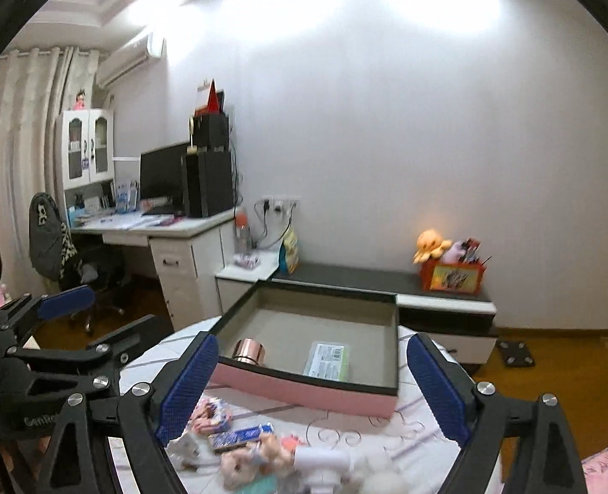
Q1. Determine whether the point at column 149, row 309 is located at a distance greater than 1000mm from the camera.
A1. yes

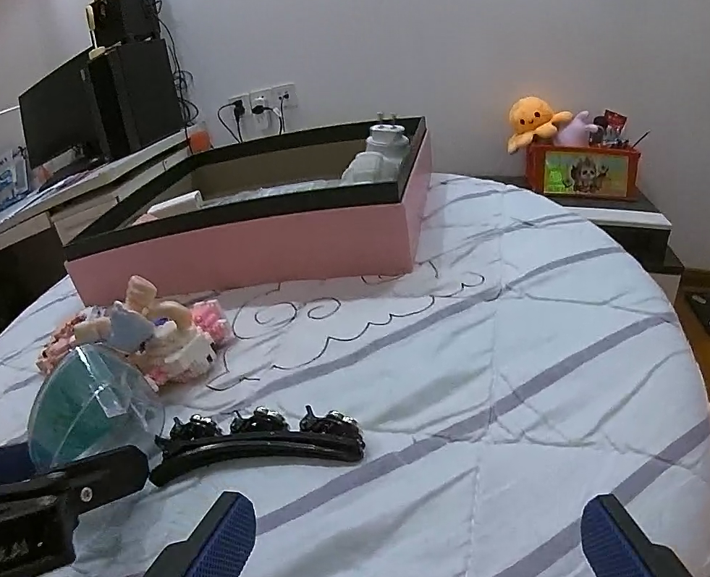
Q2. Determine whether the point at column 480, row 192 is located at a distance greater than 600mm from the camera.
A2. no

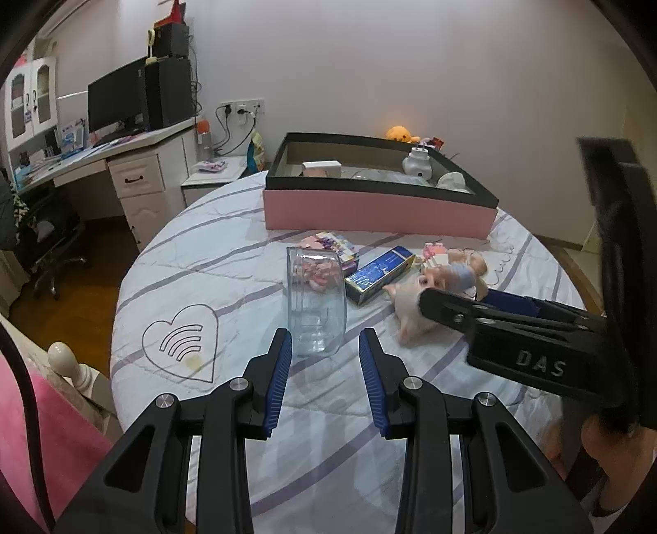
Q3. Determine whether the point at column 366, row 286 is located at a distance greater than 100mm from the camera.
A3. yes

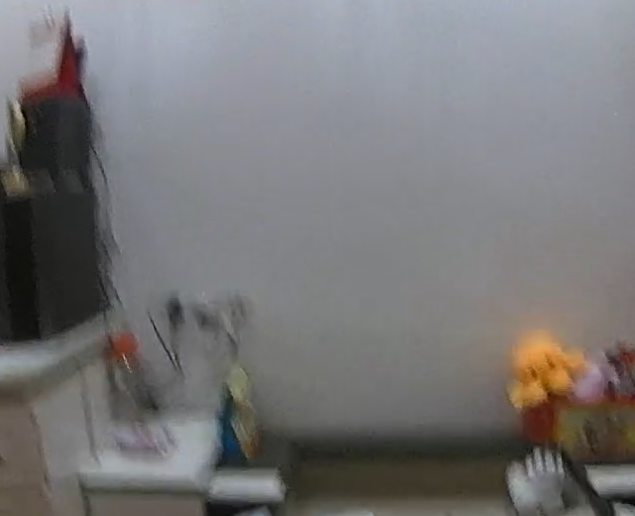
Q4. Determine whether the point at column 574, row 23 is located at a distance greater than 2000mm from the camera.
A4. no

